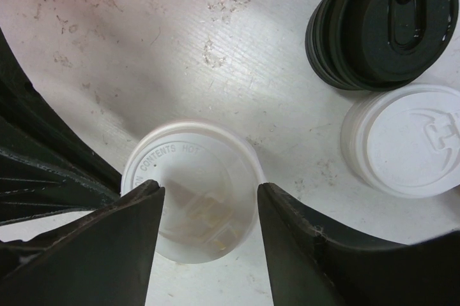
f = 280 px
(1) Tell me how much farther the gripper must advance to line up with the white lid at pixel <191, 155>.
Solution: I'd say 0.012 m.
